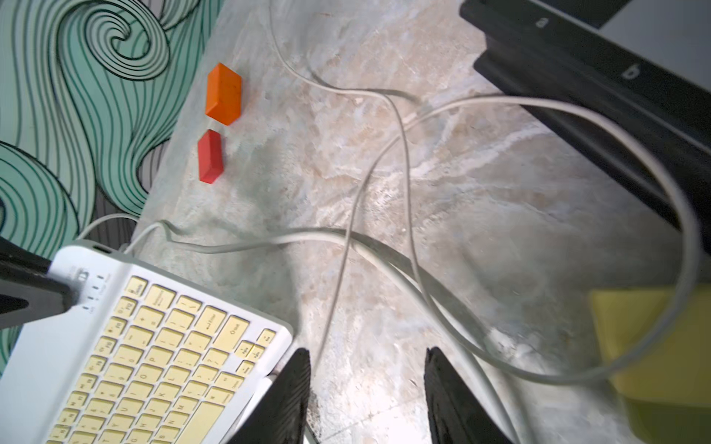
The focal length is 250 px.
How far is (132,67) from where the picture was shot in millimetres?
421

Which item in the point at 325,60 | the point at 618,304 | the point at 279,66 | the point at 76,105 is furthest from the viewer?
the point at 76,105

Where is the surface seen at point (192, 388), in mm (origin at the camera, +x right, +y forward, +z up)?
(-130, 191, -121)

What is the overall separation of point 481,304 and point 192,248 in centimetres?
31.9

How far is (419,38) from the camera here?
18.0 cm

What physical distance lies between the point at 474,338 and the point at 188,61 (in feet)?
2.021

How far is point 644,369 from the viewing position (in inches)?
3.27

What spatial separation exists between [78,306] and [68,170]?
42.5 centimetres

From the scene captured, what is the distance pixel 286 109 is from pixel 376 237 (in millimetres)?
165

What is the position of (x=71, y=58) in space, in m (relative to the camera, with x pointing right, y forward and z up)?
(-0.438, 0.375, 0.226)

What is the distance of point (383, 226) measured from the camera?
170 millimetres

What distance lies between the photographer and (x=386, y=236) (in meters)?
0.168

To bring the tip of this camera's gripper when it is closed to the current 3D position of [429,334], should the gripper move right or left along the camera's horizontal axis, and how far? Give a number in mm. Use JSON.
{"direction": "right", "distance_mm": 38}

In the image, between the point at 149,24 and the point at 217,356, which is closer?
the point at 217,356

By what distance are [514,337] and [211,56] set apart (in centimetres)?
51.1

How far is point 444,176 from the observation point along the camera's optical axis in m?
0.153

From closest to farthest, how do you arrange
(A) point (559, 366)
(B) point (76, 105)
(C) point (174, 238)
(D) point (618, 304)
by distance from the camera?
(D) point (618, 304) → (A) point (559, 366) → (C) point (174, 238) → (B) point (76, 105)

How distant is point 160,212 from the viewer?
15.21 inches

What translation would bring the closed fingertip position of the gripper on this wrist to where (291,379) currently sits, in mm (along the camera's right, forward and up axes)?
(-23, -17, 4)

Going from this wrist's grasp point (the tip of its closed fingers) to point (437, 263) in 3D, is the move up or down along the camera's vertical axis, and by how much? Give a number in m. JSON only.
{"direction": "up", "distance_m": 0.026}

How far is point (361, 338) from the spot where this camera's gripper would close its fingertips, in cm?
7.3

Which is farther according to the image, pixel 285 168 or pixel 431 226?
pixel 285 168

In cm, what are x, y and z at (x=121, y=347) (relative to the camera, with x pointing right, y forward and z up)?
(-16.1, 16.7, -8.0)

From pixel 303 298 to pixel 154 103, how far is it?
1.633ft

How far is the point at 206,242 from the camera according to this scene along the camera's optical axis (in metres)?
0.291

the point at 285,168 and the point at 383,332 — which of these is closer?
the point at 383,332

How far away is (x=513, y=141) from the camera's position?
136 millimetres
